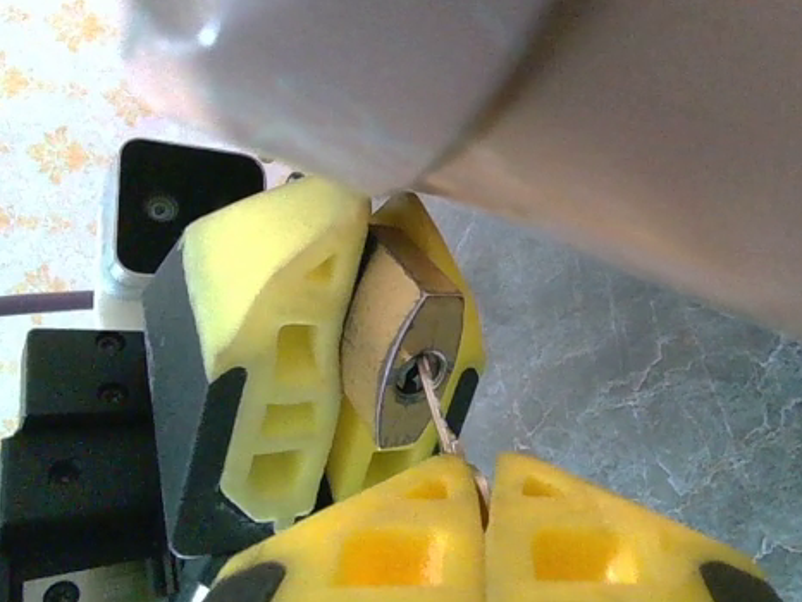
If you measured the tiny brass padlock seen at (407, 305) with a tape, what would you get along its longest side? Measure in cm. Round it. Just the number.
3

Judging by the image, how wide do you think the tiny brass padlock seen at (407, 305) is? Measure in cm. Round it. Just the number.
2

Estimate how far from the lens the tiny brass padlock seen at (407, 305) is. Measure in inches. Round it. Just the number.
4

